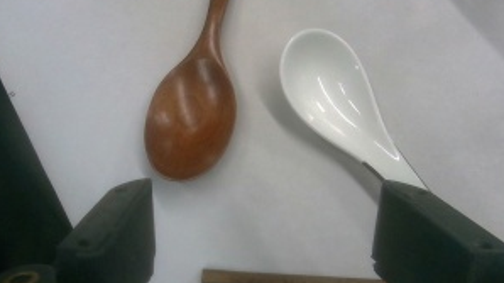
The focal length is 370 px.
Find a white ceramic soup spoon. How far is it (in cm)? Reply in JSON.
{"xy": [342, 102], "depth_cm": 17.6}
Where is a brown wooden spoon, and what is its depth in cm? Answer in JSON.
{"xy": [191, 116], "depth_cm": 16.5}
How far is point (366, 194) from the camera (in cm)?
17.7
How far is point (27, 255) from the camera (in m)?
0.207
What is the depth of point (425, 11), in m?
0.206
